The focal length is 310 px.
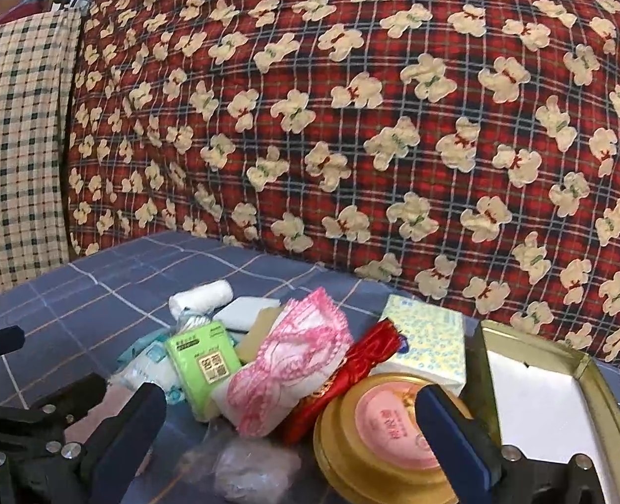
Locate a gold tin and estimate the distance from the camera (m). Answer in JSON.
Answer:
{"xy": [385, 453], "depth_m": 0.138}

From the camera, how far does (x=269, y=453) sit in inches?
6.40

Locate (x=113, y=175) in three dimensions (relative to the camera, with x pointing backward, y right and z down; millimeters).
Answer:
(-690, -527, -232)

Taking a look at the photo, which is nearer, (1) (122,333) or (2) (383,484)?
(2) (383,484)

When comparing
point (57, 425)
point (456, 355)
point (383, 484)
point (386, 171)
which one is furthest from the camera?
point (386, 171)

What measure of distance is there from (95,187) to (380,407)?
0.915 meters

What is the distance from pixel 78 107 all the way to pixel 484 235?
1.087m

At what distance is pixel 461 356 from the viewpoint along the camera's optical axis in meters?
0.234

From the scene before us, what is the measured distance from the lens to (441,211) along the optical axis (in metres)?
0.403

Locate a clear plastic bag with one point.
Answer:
(254, 473)

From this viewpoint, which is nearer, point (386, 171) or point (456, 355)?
point (456, 355)

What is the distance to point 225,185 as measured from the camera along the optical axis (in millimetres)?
530

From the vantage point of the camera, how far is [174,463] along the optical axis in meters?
0.154

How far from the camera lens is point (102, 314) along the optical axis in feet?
0.996

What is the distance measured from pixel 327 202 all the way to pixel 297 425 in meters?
0.344

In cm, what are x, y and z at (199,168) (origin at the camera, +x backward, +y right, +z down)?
(-53.9, -20.6, -16.5)

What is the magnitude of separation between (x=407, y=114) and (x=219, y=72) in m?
0.329

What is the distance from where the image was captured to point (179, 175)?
58.3 centimetres

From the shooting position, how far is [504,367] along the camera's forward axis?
0.295m
